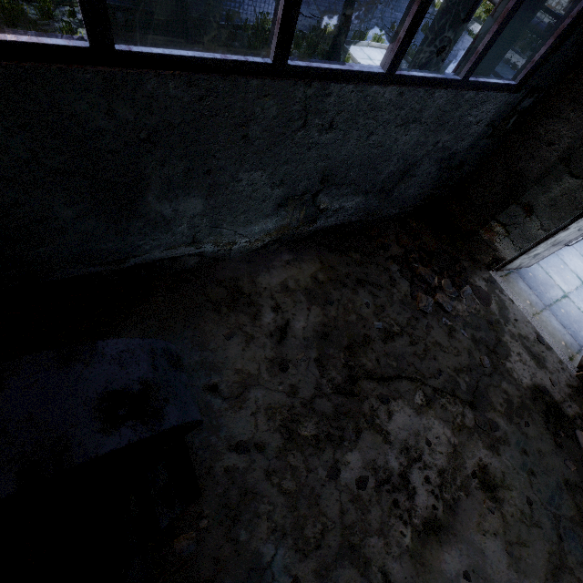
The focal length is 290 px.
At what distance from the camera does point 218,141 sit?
2766mm

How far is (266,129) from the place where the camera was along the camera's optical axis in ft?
9.50

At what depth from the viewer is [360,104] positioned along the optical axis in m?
3.15

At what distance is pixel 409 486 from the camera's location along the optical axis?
3.68 m

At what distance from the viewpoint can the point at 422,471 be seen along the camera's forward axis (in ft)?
12.5

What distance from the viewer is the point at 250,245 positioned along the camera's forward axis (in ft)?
14.9

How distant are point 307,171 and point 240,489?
3789mm

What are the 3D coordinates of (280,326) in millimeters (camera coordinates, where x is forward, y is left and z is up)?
(4270, 167, -514)

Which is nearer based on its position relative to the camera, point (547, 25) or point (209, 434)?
point (209, 434)

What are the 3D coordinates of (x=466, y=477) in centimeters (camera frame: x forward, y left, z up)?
(394, -237, -252)

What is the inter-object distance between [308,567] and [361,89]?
16.3ft

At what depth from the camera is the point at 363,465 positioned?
365 cm

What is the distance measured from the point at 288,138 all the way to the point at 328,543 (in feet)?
14.4

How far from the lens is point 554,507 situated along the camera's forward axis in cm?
407

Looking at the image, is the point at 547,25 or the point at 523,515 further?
the point at 547,25

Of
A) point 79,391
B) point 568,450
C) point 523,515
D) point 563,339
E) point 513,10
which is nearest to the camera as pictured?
point 79,391

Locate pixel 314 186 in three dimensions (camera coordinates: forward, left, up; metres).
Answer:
(4.01, -0.32, 1.45)

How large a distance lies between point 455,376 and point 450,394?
0.34 metres

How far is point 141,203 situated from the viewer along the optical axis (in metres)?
2.97

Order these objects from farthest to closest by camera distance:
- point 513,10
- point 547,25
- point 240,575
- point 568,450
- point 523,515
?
point 547,25, point 568,450, point 523,515, point 513,10, point 240,575

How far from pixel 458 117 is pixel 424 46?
2410 mm

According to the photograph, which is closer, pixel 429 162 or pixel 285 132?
pixel 285 132

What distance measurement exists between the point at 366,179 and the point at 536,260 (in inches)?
194
